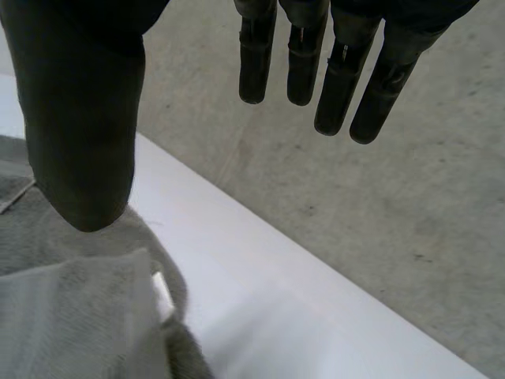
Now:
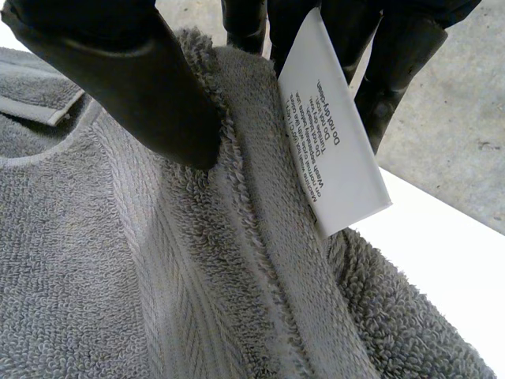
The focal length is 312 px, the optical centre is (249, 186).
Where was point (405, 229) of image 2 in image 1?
[345, 338]
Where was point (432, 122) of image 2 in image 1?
[375, 232]
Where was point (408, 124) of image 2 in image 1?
[355, 231]
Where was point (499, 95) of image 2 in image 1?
[428, 216]
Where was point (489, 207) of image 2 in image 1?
[427, 315]
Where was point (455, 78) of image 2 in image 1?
[393, 197]
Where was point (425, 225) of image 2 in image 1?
[365, 333]
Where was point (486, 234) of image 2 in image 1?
[424, 342]
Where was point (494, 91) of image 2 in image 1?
[424, 212]
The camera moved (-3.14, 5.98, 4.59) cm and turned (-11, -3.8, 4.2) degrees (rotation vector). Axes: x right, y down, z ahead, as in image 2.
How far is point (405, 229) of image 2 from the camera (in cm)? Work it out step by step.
Match in image 1: (345, 338)
Lens distortion: small
With the camera's turn undone = (345, 338) rotated by (11, 3.8, -4.2) degrees = (369, 264)
Disparity in x = 369 - 405 = -36 px
Pixels from centre = 369 - 249 = 120 px
Depth = (focal length * move right - pixels from centre * move ahead) / disparity = (312 * (-3.14) - 120 * 4.59) / (-36) = (-979.68 - 550.8) / (-36) = -1530.48 / (-36) = 42.5 cm
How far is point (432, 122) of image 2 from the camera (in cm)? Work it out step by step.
Match in image 1: (375, 232)
Lens distortion: small
With the camera's turn undone = (375, 232) rotated by (11, 3.8, -4.2) degrees = (400, 162)
Disparity in y = 162 - 122 = 40 px
Pixels from centre = 162 - 186 = -24 px
Depth = (focal length * move down - pixels from centre * move ahead) / disparity = (312 * 5.98 - (-24) * 4.59) / 40 = (1865.76 - (-110.16)) / 40 = 1975.92 / 40 = 49.4 cm
